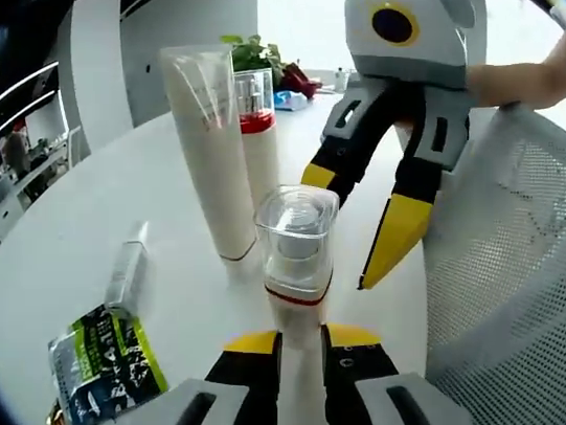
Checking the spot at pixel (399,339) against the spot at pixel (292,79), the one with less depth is the spot at pixel (399,339).
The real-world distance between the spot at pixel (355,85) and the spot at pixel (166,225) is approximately 267 mm.
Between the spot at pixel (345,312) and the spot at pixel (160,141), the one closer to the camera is the spot at pixel (345,312).
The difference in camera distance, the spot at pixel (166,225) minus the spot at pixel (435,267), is 85 mm.
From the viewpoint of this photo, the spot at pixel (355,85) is 133 mm away.
